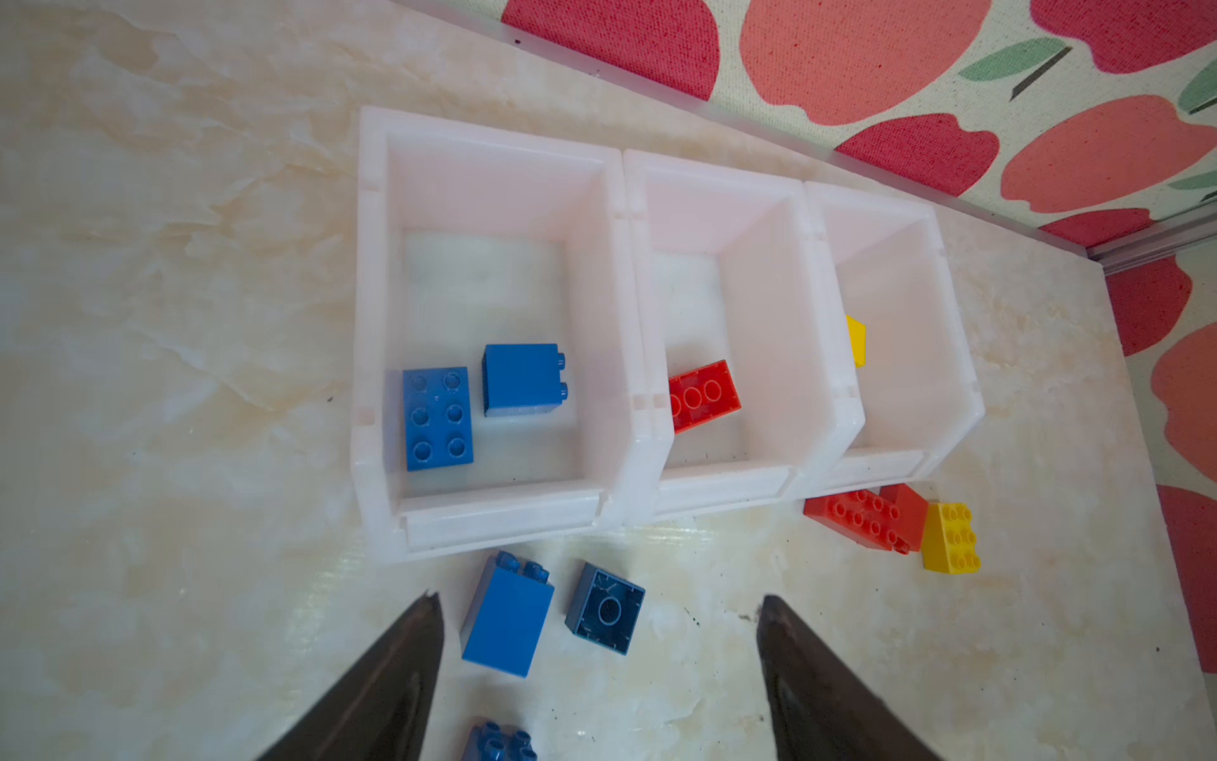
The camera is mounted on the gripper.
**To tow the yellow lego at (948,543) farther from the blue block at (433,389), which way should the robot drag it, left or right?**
Right.

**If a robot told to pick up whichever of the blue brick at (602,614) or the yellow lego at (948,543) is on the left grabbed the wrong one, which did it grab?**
The yellow lego.

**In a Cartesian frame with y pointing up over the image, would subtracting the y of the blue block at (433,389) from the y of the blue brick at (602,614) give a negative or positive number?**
Negative.

